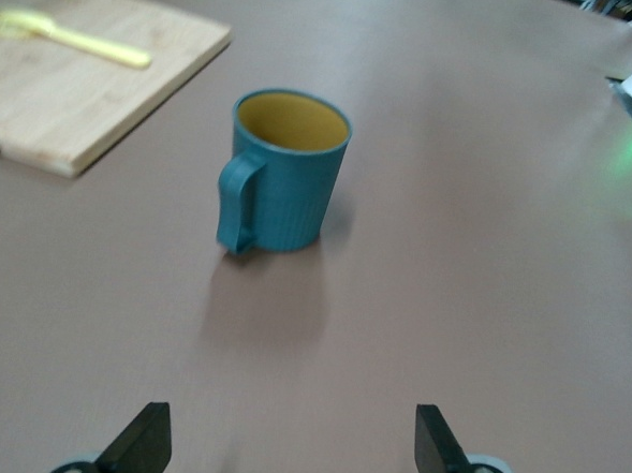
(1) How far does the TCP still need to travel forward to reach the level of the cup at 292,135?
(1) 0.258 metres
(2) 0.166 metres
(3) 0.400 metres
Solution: 2
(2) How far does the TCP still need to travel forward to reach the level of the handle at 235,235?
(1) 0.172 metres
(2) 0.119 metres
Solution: 2
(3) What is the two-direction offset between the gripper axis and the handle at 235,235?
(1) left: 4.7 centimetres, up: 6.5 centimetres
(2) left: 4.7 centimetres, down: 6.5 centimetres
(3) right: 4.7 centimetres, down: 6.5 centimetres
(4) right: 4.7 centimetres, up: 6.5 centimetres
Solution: 1
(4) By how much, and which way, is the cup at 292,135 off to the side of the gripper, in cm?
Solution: left: 1.2 centimetres
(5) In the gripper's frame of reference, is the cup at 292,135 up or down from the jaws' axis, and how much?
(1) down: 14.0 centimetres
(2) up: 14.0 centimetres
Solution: 2
